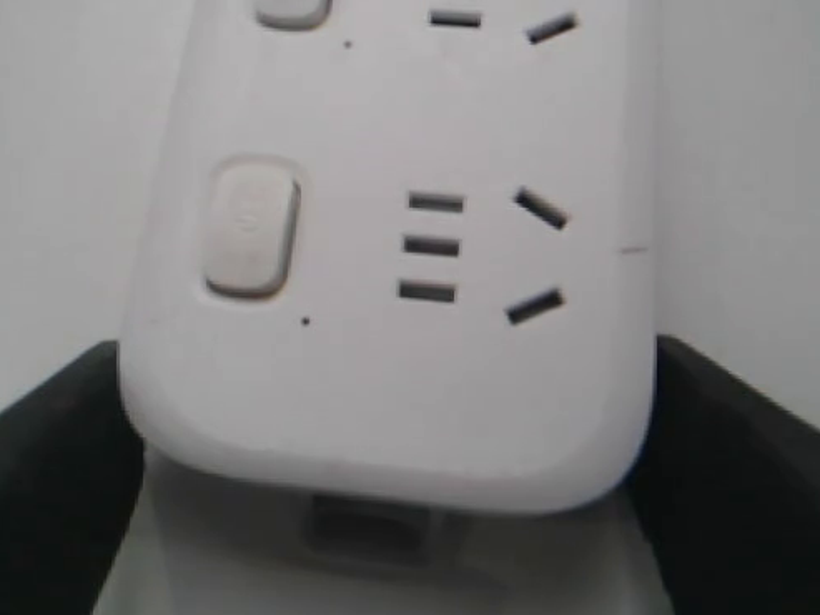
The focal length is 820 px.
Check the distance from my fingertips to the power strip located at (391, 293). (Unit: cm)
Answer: The power strip located at (391, 293) is 3.4 centimeters away.
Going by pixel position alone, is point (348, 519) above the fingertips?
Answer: No.
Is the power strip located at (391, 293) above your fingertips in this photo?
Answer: Yes.
